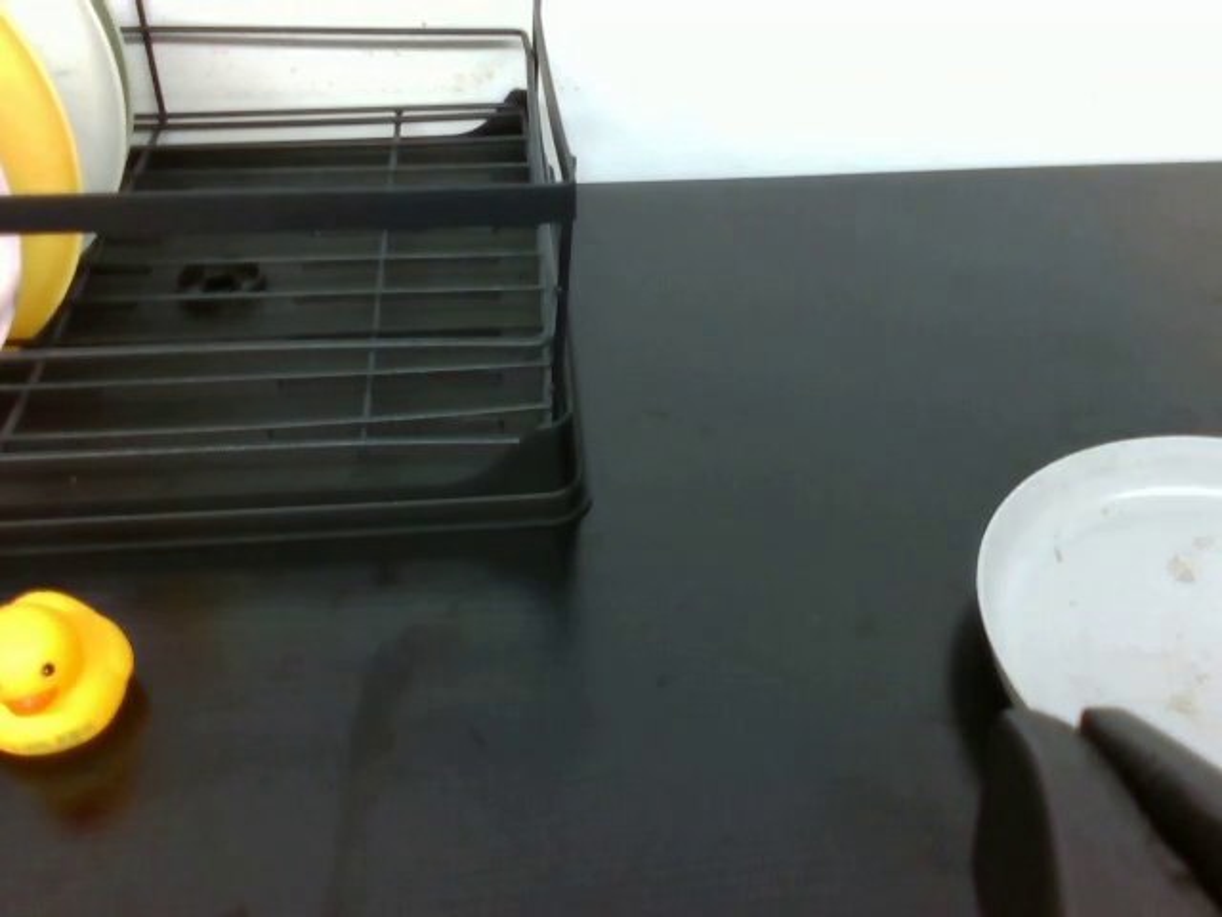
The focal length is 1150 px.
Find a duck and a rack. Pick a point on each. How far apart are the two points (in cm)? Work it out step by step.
Duck: at (65, 658), depth ≈ 34.3 cm
Rack: at (308, 335), depth ≈ 52.6 cm
Difference across the image ≈ 12.1 cm
Depth difference = 52.6 − 34.3 = 18.3 cm
Straight-line distance = √(difference across the image² + depth difference²) = √(12.1² + 18.3²) = 21.9 cm
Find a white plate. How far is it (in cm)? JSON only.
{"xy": [1100, 554], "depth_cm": 43.3}
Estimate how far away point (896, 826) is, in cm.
35.4
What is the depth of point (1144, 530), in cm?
44.4
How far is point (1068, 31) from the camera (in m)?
0.691
